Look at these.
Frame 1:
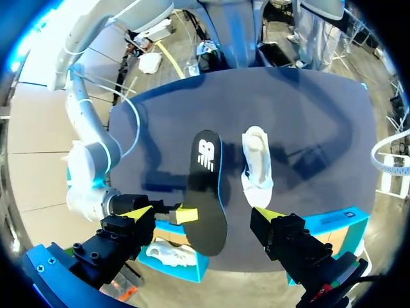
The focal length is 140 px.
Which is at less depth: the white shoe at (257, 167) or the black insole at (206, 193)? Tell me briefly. Pretty sure it's the black insole.
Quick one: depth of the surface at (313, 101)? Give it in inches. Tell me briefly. I'd estimate 15.3 inches.
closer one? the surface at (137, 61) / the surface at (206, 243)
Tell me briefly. The surface at (206, 243) is nearer.
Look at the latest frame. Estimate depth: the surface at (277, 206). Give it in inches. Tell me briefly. About 17.8 inches from the camera.
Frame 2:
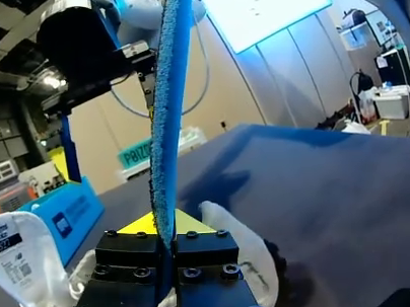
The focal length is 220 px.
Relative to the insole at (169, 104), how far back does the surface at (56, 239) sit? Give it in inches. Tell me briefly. Something like 11.4 inches.
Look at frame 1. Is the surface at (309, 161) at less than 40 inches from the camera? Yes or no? Yes
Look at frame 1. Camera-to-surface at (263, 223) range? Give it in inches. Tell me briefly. Roughly 3.2 inches from the viewpoint.
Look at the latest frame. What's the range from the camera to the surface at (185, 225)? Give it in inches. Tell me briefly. I'd estimate 3.9 inches.
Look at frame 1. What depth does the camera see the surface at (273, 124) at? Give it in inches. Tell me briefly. Roughly 17.8 inches from the viewpoint.
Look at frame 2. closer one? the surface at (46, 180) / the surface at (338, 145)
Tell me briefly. Closer: the surface at (338, 145)
